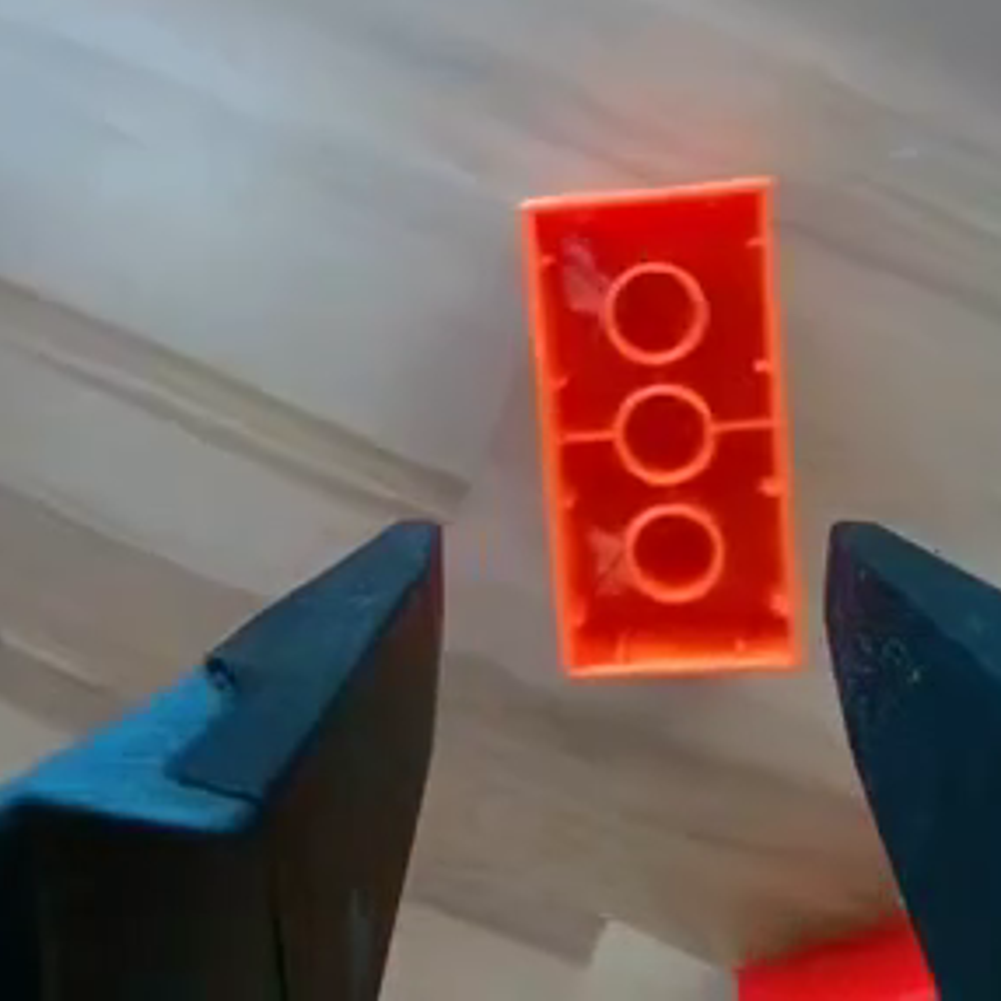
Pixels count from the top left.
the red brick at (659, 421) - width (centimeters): 3.3
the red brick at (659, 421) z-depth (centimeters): 15.4
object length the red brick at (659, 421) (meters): 0.065
